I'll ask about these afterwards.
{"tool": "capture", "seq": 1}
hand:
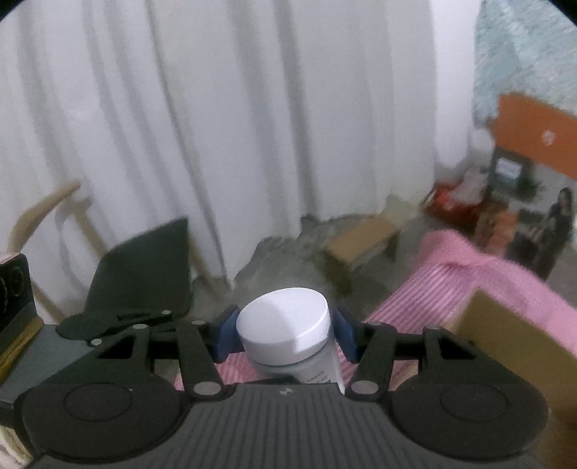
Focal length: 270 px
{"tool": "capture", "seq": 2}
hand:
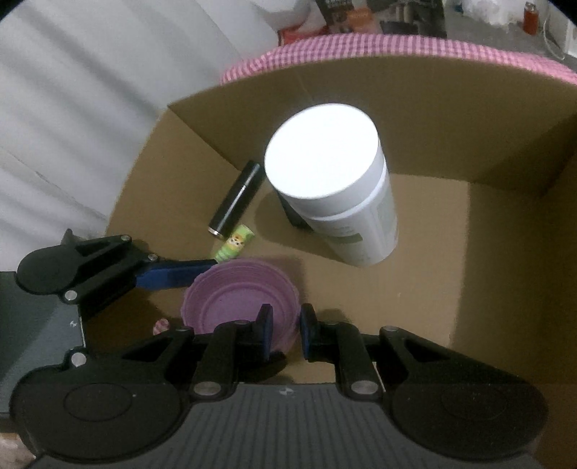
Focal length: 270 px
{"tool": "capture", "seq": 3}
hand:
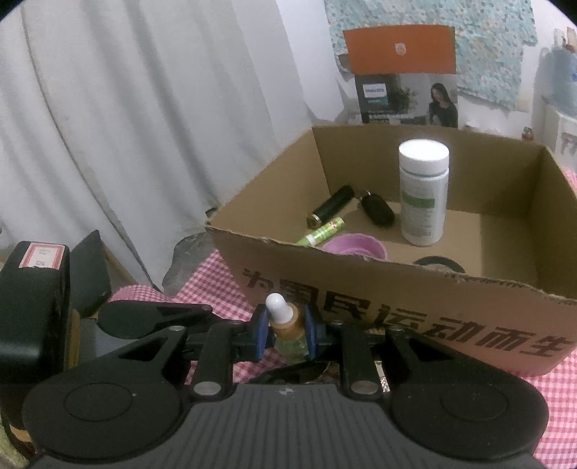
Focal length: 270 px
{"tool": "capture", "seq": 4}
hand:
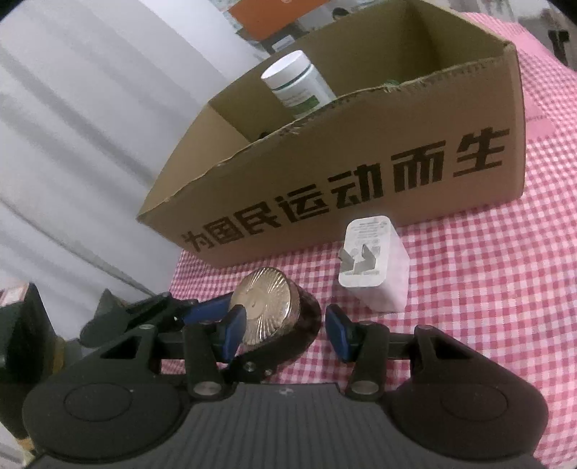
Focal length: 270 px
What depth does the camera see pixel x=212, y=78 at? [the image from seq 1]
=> About 72.7 centimetres
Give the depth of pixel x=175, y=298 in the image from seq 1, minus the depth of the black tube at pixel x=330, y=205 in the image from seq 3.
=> 20.8 centimetres
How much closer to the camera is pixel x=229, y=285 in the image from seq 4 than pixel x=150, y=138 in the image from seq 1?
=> 45.5 centimetres
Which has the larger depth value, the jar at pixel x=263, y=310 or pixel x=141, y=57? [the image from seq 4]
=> Pixel x=141, y=57
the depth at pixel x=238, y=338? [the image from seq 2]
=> About 9.0 centimetres
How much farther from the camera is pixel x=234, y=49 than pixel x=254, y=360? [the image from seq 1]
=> About 60.0 centimetres
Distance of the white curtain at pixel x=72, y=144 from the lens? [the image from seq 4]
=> About 78.7 centimetres
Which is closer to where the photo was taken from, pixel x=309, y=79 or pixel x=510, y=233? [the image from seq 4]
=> Pixel x=510, y=233
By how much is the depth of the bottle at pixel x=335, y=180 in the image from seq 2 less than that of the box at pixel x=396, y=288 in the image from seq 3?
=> 4.2 centimetres
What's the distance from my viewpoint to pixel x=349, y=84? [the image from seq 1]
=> About 96.3 centimetres
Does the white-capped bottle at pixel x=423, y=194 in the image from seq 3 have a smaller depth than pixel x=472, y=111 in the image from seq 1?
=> Yes
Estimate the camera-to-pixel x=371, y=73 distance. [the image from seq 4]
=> About 26.0 centimetres
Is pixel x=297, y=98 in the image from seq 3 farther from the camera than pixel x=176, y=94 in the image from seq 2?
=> Yes
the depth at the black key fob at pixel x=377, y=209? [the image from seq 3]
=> About 32.0 centimetres
